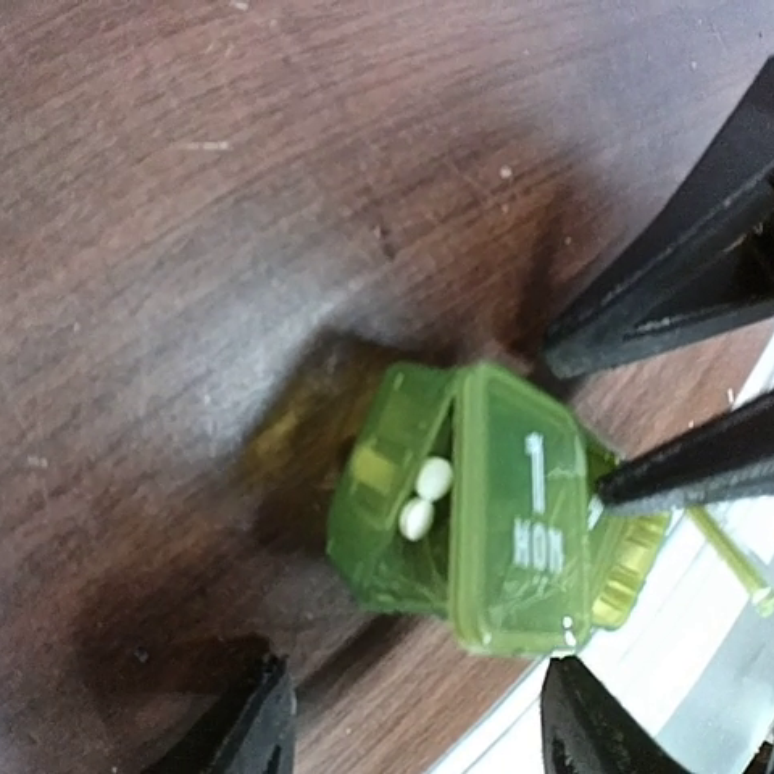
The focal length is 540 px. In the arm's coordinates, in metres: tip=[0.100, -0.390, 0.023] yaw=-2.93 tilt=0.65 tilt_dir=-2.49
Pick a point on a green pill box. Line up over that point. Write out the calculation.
Green pill box: at (386, 436)
Going straight down, the gripper lands at: (375, 645)
Gap right in the image: about -0.006 m, after correcting for the viewing angle (in raw pixels, the point is right of the landing spot)
Gap up in the image: about 0.049 m
Image right, in the arm's axes = (cos(yaw), sin(yaw)) = (cos(-2.93), sin(-2.93)) = (-0.978, -0.210)
Image up, in the arm's axes = (-sin(yaw), cos(yaw)) = (0.210, -0.978)
Move = gap right * image right + gap up * image up = -0.006 * (-0.978, -0.210) + 0.049 * (0.210, -0.978) = (0.016, -0.047) m
Goal = tip + move = (0.100, -0.390) + (0.016, -0.047) = (0.116, -0.437) m
Distance to move = sqrt(0.016^2 + (-0.047)^2) = 0.050 m
Lined up before moving (within 0.02 m)? 0.050 >= 0.02, so no
